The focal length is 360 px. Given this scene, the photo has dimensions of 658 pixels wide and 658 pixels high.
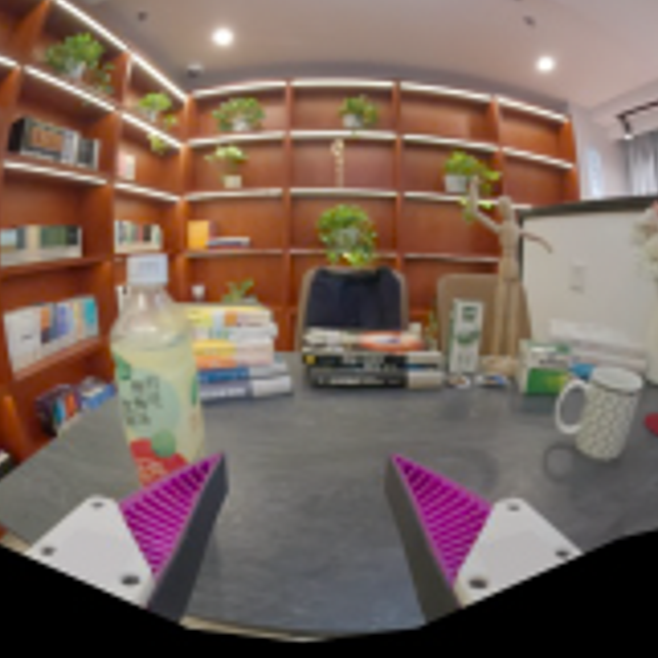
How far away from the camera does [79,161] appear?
1.358 m

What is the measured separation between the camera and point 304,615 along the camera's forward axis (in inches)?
6.68

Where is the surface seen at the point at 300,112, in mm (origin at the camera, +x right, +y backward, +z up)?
(-191, -2312, 1615)

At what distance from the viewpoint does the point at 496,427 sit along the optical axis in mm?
418

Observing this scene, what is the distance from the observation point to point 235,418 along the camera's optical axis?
441 millimetres

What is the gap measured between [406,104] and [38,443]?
316.1cm

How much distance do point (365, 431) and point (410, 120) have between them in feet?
8.380

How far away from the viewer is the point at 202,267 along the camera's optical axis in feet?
8.708

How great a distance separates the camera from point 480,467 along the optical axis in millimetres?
334

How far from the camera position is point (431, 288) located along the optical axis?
255.3cm

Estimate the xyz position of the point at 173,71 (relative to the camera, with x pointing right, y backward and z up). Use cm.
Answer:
(-114.9, -198.6, 196.1)

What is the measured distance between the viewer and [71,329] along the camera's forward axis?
1.466 metres

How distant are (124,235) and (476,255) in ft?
8.036

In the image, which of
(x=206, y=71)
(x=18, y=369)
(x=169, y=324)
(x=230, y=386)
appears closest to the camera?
(x=169, y=324)

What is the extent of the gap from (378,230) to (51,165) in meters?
2.107

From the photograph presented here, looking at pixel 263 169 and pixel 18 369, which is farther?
pixel 263 169

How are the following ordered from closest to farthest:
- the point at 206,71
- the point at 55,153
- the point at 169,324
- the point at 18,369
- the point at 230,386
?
the point at 169,324 < the point at 230,386 < the point at 18,369 < the point at 55,153 < the point at 206,71

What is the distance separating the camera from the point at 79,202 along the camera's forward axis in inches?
61.06

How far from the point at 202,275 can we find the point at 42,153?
5.471 feet

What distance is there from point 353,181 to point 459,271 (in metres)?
1.021

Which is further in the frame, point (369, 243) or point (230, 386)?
point (369, 243)

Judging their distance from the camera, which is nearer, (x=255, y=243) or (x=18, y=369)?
(x=18, y=369)

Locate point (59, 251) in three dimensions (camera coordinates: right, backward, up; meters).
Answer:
(-1.335, -1.369, 0.379)
